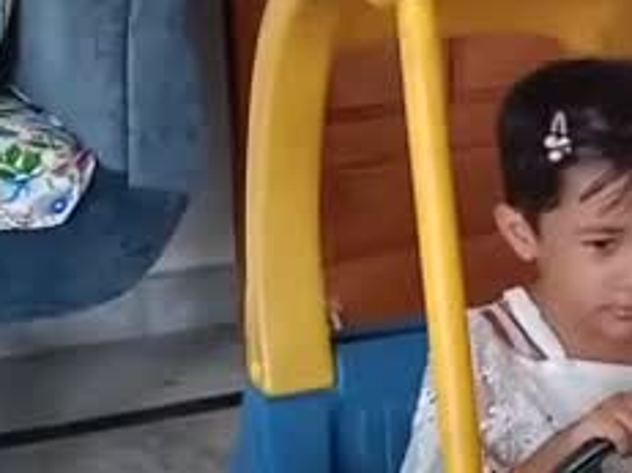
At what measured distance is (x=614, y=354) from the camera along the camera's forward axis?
135cm

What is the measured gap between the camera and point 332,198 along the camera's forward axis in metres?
2.54

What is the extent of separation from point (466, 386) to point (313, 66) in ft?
1.30

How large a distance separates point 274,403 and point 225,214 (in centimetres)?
128

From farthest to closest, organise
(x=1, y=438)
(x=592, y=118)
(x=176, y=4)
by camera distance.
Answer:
1. (x=1, y=438)
2. (x=176, y=4)
3. (x=592, y=118)

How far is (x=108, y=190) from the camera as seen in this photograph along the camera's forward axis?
191 cm

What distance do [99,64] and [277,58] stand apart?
1.93ft

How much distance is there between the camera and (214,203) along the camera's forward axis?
8.80 feet

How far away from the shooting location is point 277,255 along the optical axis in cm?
142

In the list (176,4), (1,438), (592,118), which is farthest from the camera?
(1,438)

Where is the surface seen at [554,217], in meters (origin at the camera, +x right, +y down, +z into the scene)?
(0.20, -0.02, 1.31)

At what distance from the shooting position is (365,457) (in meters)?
1.46

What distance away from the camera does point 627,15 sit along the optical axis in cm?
143

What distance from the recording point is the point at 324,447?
1.43 meters

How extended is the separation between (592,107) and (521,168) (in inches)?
3.4

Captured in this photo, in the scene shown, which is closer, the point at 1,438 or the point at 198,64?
the point at 198,64

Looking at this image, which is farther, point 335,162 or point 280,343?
point 335,162

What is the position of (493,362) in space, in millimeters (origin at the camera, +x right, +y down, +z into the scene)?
(154, 109, 1361)

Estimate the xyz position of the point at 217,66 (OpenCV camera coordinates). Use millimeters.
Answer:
(-158, -274, 2556)

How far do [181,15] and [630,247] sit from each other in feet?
2.50

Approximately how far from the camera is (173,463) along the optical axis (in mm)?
2207

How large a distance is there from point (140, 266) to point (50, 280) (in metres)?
0.11

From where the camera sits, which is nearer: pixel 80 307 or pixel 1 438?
pixel 80 307
